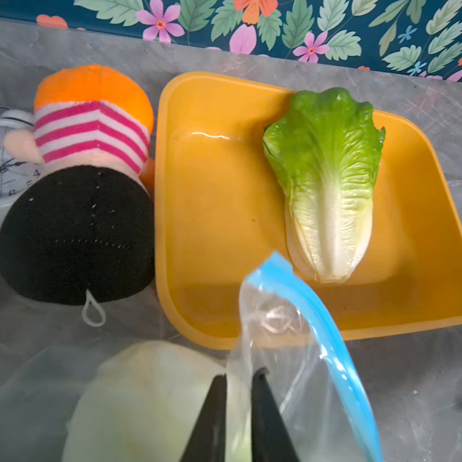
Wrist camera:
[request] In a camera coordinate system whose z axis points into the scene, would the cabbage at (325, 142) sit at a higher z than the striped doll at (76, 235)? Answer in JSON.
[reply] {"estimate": "yes"}
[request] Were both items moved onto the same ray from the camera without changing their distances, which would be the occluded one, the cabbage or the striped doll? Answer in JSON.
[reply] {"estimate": "the cabbage"}
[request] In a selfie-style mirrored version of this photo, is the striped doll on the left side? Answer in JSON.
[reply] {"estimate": "no"}
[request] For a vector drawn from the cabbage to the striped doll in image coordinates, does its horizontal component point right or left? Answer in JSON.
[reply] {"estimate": "left"}
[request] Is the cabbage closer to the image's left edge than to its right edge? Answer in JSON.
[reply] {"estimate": "no"}
